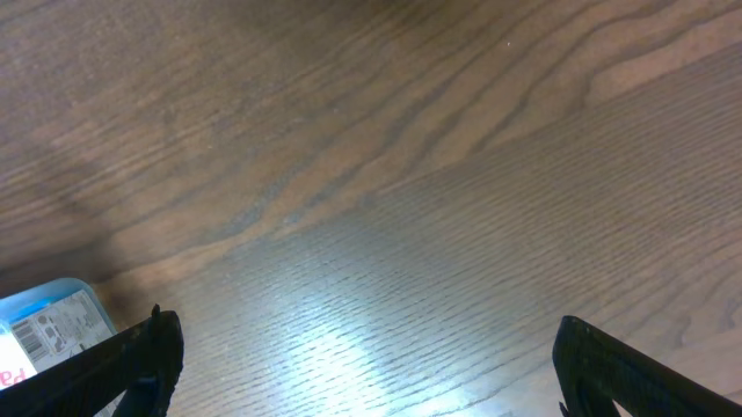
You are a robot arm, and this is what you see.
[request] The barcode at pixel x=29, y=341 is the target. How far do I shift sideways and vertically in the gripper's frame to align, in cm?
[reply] Left by 18.8 centimeters, then down by 8.2 centimeters
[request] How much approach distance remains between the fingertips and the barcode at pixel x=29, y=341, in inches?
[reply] 3.3 inches
